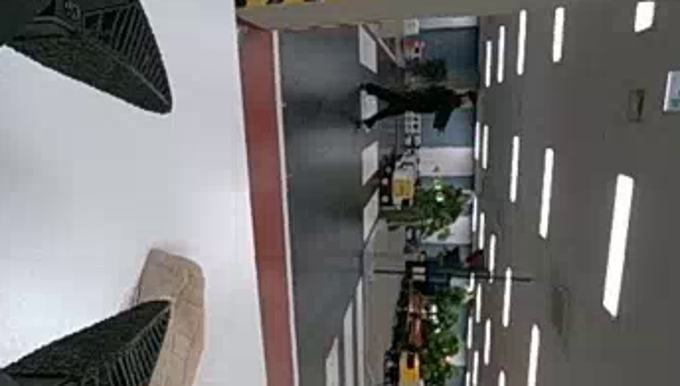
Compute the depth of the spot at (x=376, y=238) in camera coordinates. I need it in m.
7.70 meters.
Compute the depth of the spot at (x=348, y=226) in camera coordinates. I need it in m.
5.61 meters.
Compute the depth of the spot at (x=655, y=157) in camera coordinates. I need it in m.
3.20 meters.
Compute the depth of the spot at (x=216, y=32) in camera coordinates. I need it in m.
0.49 meters.
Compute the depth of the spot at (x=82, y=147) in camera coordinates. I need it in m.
0.32 meters.
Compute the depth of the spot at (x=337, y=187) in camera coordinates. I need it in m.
4.90 meters.
